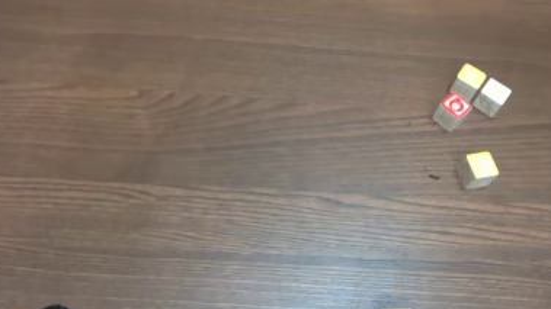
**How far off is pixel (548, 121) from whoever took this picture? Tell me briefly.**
Close to 57.8 centimeters.

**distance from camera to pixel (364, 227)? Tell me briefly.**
Close to 49.5 centimeters.

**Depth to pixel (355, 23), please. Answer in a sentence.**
I'd estimate 64.3 centimeters.

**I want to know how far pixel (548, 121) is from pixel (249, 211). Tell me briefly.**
About 39.9 centimeters.

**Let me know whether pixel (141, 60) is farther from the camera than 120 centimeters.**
No.

